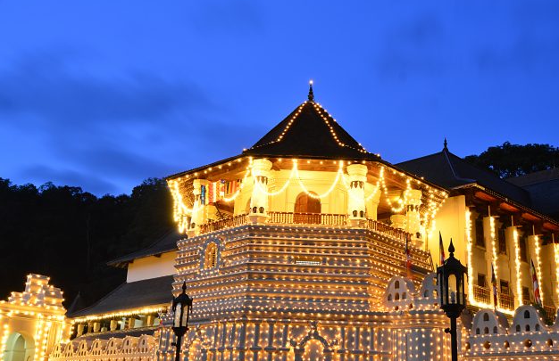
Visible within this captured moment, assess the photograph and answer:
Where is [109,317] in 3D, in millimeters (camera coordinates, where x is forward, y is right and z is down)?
(31394, -8047, 6516)

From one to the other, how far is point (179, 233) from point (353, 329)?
16539mm

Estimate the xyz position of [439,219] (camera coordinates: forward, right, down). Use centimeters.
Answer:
(2524, 624, 153)

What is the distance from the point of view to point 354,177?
19874mm

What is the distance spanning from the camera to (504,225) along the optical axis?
87.2 feet

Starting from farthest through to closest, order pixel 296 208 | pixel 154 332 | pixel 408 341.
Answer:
pixel 154 332 > pixel 296 208 > pixel 408 341

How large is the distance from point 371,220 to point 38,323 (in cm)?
1717

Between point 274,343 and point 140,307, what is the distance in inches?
505

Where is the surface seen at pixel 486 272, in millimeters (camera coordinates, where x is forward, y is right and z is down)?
(24739, 7907, 3520)

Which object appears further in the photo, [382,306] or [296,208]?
[296,208]

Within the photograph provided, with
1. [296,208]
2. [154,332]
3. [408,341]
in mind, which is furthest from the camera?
[154,332]

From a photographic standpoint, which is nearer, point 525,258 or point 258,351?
point 258,351

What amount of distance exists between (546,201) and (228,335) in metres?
18.3

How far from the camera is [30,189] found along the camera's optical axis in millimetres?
66424

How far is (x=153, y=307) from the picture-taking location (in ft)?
94.3

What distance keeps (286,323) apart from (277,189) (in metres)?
5.02

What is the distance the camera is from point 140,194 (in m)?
66.3

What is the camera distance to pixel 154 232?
57580 mm

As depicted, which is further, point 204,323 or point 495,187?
point 495,187

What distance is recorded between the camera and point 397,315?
17.7 meters

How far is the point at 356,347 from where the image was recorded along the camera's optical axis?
58.6ft

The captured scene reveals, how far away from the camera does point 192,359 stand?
19383 mm

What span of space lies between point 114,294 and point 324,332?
1796cm
